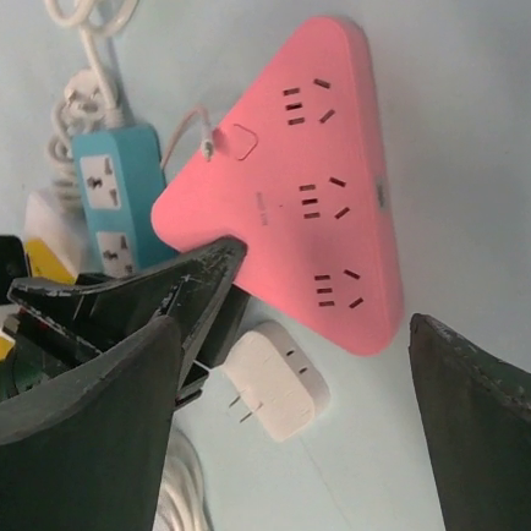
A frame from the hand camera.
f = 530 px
[request] Estimate how far the teal power strip @ (x=109, y=202) sits to the left or right of the gripper tips.
[reply] left 119 mm
[request] How far forward must the end effector still travel before its fingertips come level with the teal power strip @ (x=109, y=202)?
[reply] around 162 mm
